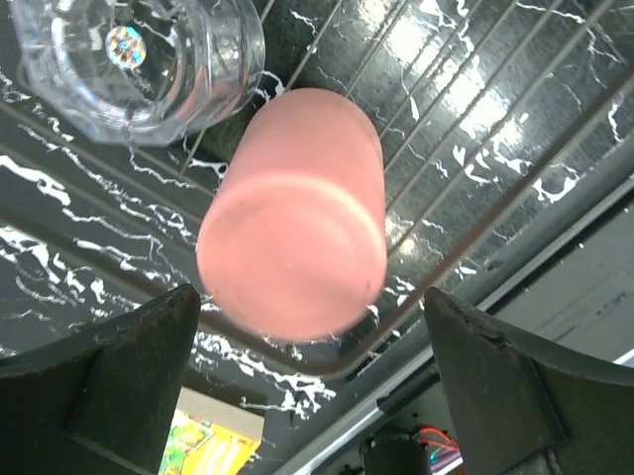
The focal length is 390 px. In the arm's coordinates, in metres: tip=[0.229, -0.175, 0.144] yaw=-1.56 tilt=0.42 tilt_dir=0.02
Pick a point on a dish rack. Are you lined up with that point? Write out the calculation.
Dish rack: pixel (580, 129)
Where the gripper would land: (313, 291)
Error right in the picture ≈ 0.171 m
Error up in the picture ≈ 0.042 m
Picture right, in the arm's axes = (cos(yaw), sin(yaw)) = (cos(-1.56), sin(-1.56)) = (0.011, -1.000)
Picture up, in the arm's axes = (-sin(yaw), cos(yaw)) = (1.000, 0.011)
Move = error right * picture right + error up * picture up = 0.171 * (0.011, -1.000) + 0.042 * (1.000, 0.011) = (0.044, -0.171) m
New position = tip + move = (0.229, -0.175) + (0.044, -0.171) = (0.273, -0.346) m
Distance to move = sqrt(0.044^2 + (-0.171)^2) = 0.177 m
Lined up (within 0.02 m)? 0.177 >= 0.02, so no
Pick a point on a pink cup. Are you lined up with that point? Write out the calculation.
Pink cup: pixel (293, 259)
Where the gripper would land: (313, 291)
Error right in the picture ≈ -0.006 m
Error up in the picture ≈ 0.024 m
Picture right, in the arm's axes = (cos(yaw), sin(yaw)) = (cos(-1.56), sin(-1.56)) = (0.011, -1.000)
Picture up, in the arm's axes = (-sin(yaw), cos(yaw)) = (1.000, 0.011)
Move = error right * picture right + error up * picture up = -0.006 * (0.011, -1.000) + 0.024 * (1.000, 0.011) = (0.024, 0.006) m
New position = tip + move = (0.229, -0.175) + (0.024, 0.006) = (0.253, -0.169) m
Distance to move = sqrt(0.024^2 + 0.006^2) = 0.025 m
Lined up (within 0.02 m)? 0.025 >= 0.02, so no
